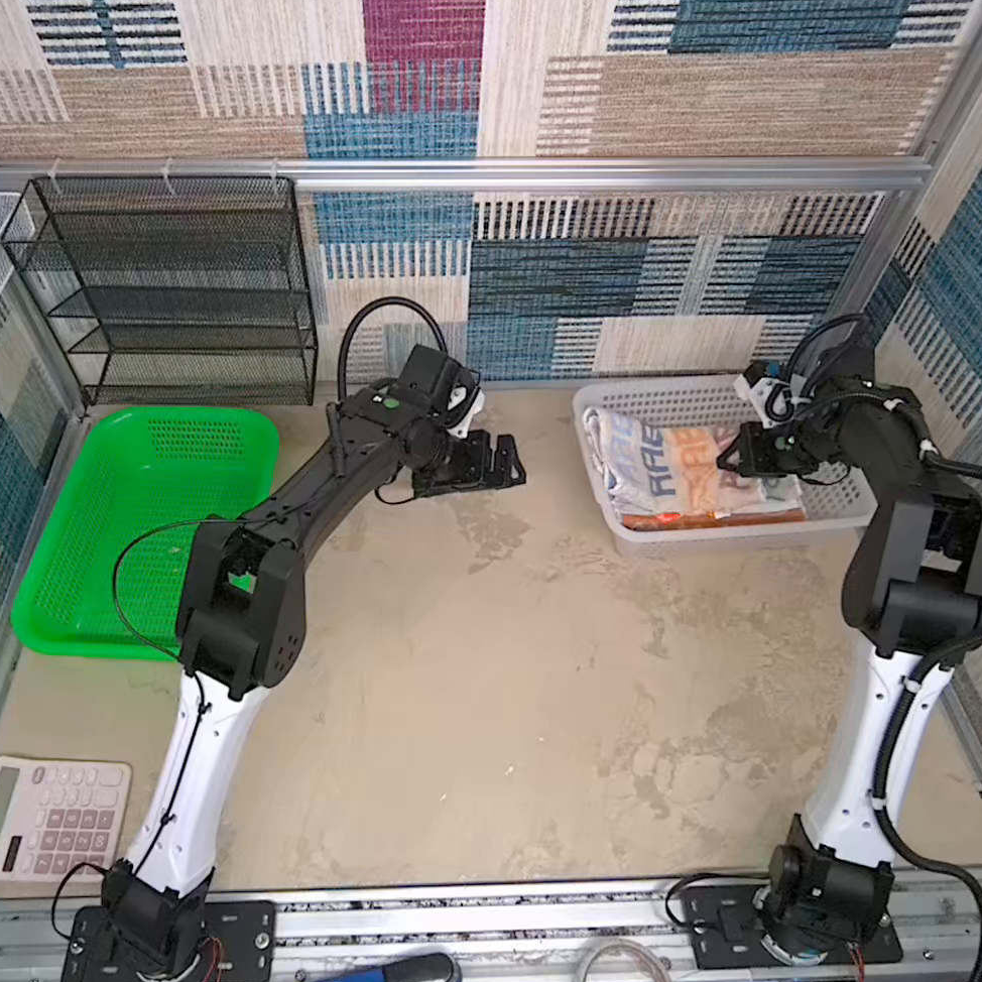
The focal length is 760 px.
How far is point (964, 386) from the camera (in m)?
0.92
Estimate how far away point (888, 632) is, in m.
0.62
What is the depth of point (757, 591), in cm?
99.7
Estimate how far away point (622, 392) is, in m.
1.08
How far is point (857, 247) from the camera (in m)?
1.08
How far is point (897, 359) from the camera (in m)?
1.05
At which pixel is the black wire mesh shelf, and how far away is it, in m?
(230, 317), 1.156 m
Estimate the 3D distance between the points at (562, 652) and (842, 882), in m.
0.37
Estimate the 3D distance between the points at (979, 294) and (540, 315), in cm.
54.5
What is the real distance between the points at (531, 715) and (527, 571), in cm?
19.9
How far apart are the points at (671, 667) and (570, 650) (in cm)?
12.3
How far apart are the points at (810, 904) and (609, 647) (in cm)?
33.6
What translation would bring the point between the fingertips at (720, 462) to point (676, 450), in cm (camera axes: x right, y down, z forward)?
-5.7, -1.7, 1.1
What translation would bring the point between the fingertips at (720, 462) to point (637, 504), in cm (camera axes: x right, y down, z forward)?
-12.5, 5.5, -4.5
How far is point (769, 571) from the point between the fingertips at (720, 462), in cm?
15.7
